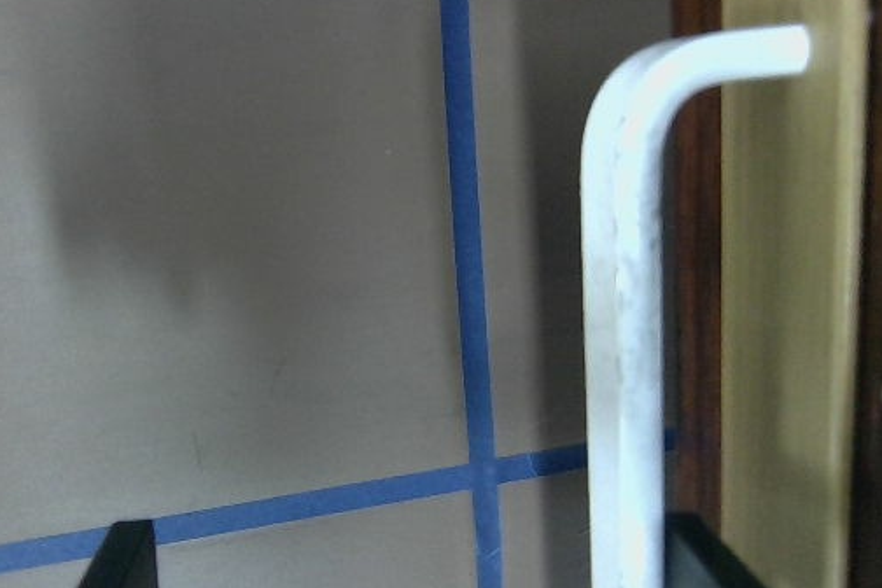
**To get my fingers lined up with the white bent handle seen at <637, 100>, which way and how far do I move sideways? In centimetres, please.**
4.1 right

